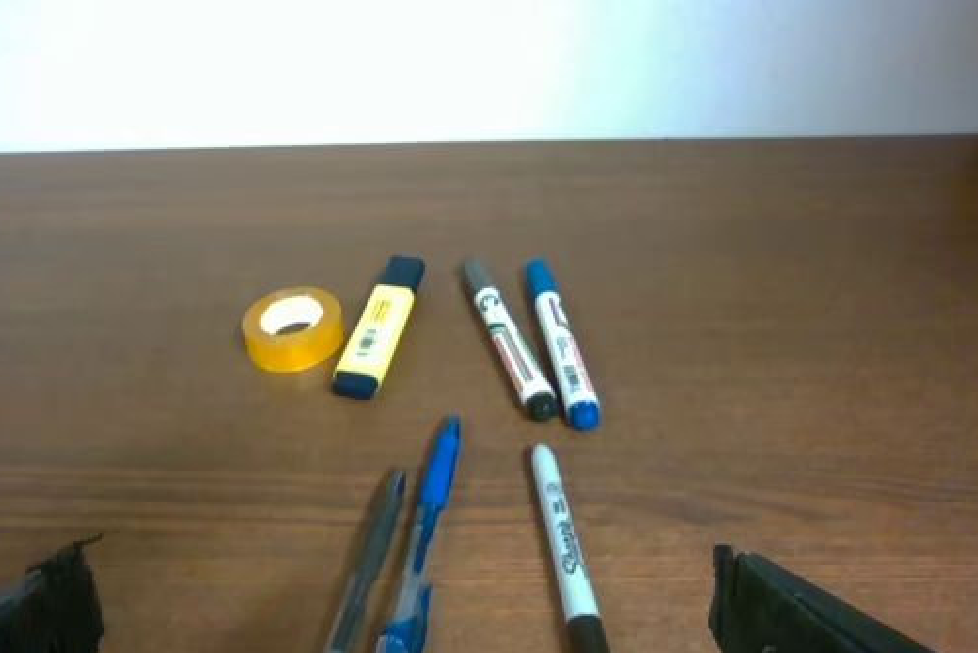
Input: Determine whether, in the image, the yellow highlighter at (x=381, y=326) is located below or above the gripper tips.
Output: Above
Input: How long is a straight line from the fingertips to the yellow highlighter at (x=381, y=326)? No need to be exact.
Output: Approx. 11 inches
